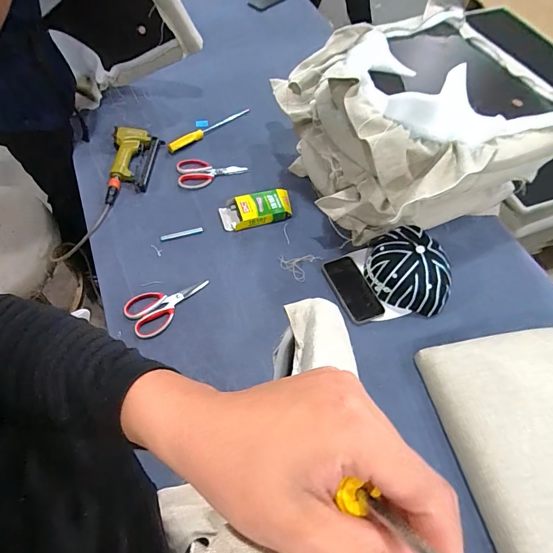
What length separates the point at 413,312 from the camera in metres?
0.864

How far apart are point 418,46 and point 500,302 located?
0.602 metres

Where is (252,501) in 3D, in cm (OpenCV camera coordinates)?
(-1.2, 10.1, 16.6)

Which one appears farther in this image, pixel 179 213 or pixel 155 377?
pixel 179 213

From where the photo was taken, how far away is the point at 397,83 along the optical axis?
31.75 inches

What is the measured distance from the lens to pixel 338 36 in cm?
78.8

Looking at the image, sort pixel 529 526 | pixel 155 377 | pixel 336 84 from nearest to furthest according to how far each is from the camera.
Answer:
pixel 155 377
pixel 529 526
pixel 336 84

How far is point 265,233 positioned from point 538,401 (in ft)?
2.038

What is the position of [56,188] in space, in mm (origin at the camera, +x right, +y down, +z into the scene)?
(-726, -288, 1144)

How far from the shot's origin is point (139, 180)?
0.962 meters

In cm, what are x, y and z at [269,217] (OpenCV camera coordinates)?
(-2.6, -14.6, 94.4)

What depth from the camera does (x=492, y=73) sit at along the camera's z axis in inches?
35.53

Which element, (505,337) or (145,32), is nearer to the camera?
(505,337)

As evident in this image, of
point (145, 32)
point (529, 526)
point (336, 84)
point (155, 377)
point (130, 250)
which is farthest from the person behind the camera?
point (145, 32)

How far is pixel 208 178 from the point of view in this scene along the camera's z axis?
1.008 m

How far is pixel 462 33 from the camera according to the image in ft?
3.146

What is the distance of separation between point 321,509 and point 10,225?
50.52 inches

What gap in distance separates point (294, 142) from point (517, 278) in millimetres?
644

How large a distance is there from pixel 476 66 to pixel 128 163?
2.841 feet

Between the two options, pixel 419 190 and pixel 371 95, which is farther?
pixel 371 95

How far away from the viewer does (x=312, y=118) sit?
92.5cm

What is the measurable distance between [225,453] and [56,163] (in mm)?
1158

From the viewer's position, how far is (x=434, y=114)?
2.286ft
